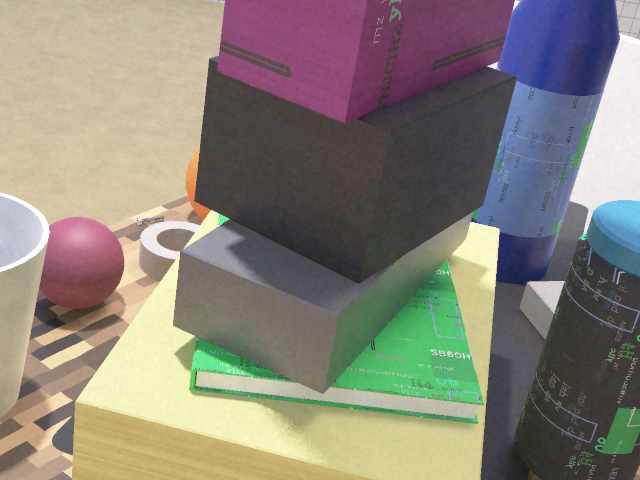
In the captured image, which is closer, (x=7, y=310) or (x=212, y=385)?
(x=212, y=385)

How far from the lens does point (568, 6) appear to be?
626 mm

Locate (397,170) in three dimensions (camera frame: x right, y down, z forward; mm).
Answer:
(31, -28, 389)

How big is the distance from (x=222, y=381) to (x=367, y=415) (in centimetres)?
6.4

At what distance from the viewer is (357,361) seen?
0.425m

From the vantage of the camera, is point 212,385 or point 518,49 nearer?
point 212,385

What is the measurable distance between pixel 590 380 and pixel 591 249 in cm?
6.6

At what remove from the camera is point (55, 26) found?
3.035 meters

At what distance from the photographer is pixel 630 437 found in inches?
19.51

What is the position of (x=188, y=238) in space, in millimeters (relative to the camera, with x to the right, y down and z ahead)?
(-92, -1, 674)

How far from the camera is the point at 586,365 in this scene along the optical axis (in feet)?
1.581

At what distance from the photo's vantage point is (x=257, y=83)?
38.6cm

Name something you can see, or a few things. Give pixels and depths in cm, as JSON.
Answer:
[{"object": "ball", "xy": [81, 263], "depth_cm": 56.7}]

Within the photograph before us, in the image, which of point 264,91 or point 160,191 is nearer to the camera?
point 264,91

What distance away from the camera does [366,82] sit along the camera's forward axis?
369mm

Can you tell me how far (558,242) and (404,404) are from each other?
0.413 metres

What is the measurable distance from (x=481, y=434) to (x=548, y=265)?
0.345 m

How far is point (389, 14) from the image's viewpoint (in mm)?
363
